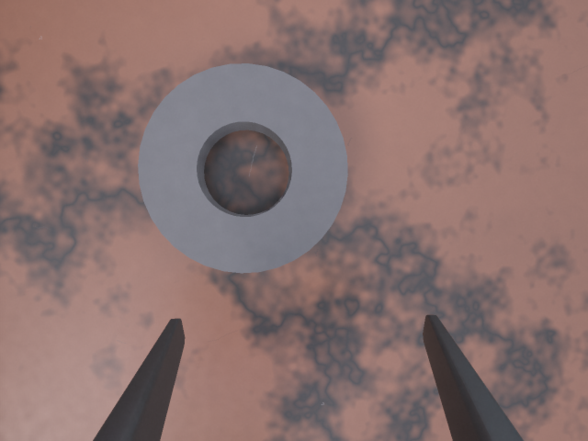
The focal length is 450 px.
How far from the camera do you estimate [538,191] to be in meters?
0.177

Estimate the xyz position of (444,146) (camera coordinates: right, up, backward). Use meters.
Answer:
(0.059, 0.029, -0.174)

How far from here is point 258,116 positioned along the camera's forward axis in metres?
0.150

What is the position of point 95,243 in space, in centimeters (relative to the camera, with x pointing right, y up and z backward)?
(-7.4, -0.8, -16.6)

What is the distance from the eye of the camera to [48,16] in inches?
6.35

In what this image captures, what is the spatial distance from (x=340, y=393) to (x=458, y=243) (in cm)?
7.5

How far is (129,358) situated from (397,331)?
0.104 meters

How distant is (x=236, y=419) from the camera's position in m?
0.174

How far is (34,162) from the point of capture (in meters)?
0.164

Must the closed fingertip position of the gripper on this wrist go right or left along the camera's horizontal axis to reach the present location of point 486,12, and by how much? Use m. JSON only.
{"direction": "right", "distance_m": 0.072}

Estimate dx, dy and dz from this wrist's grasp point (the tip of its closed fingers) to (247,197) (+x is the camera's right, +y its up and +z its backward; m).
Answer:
(-0.020, 0.037, -0.050)

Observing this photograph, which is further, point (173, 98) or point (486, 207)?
point (486, 207)

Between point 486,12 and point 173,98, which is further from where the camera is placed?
point 486,12

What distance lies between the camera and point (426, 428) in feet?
0.588

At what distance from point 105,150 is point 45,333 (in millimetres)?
72

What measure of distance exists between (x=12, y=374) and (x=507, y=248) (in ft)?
0.644

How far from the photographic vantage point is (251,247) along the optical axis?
152 millimetres

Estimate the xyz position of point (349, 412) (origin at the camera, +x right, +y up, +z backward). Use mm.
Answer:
(22, -76, -177)

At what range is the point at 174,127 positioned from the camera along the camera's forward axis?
5.82 inches

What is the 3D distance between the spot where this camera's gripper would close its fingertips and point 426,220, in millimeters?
79

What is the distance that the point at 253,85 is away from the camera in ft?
0.489

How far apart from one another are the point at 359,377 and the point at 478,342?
50mm

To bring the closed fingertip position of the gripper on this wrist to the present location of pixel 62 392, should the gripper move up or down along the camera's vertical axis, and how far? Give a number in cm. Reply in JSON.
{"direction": "down", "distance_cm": 3.6}

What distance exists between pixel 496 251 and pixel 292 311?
8.4 cm
